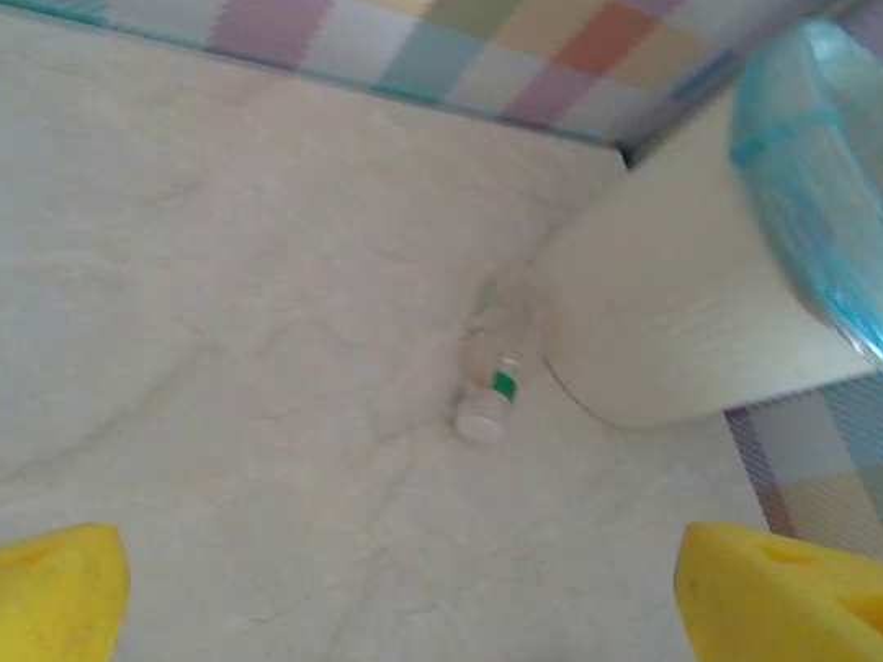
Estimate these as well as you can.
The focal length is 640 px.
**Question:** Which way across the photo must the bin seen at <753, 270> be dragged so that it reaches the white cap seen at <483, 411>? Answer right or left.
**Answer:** left

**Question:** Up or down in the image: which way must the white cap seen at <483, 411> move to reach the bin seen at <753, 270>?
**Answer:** up

